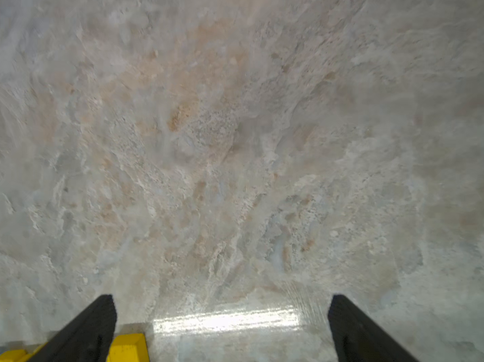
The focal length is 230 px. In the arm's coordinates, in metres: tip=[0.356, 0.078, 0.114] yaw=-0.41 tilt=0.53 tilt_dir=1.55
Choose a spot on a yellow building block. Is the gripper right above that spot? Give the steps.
Yellow building block: pixel (129, 352)
Where the gripper would land: (252, 246)
Error right in the image ≈ -0.107 m
Error up in the image ≈ -0.091 m
Image right, in the arm's axes = (cos(yaw), sin(yaw)) = (cos(-0.41), sin(-0.41)) = (0.917, -0.399)
Image up, in the arm's axes = (-sin(yaw), cos(yaw)) = (0.399, 0.917)
Move = error right × image right + error up × image up = -0.107 × (0.917, -0.399) + (-0.091) × (0.399, 0.917) = (-0.134, -0.041) m
Target = tip + move = (0.356, 0.078) + (-0.134, -0.041) = (0.222, 0.037) m
Length of the move = √((-0.134)² + (-0.041)²) = 0.140 m
Lined up (within 0.02 m)? 0.140 ≥ 0.02, so no
